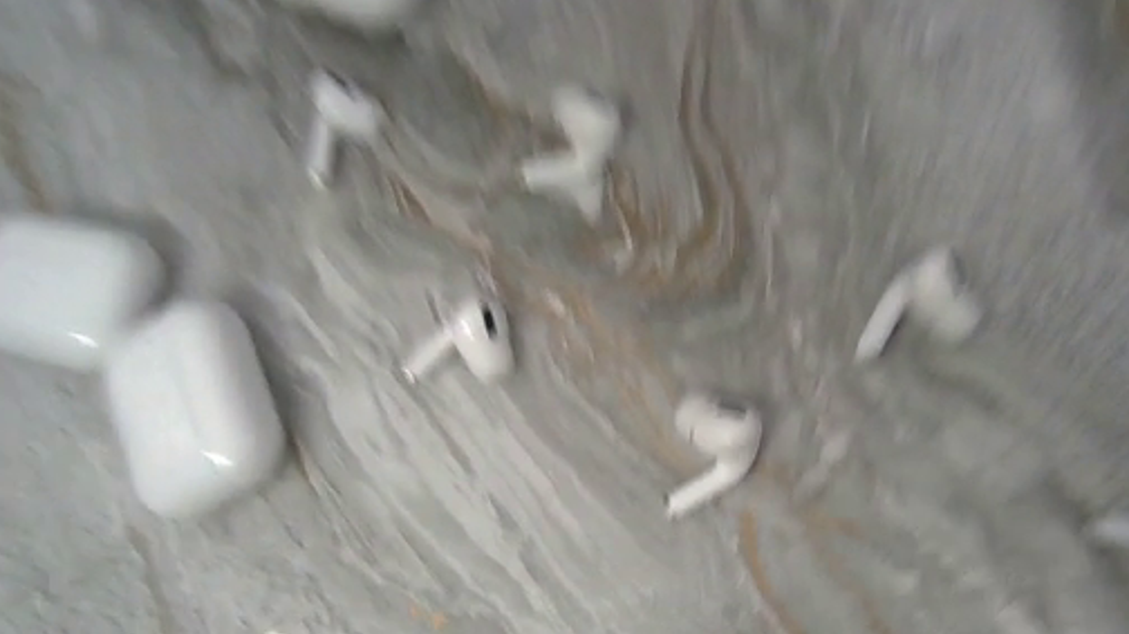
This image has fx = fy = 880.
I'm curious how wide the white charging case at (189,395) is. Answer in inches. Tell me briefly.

It's about 1.7 inches across.

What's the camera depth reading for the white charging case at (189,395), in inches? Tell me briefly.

9.4 inches, roughly.

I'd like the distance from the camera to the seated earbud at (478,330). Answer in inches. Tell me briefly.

About 9.2 inches from the camera.

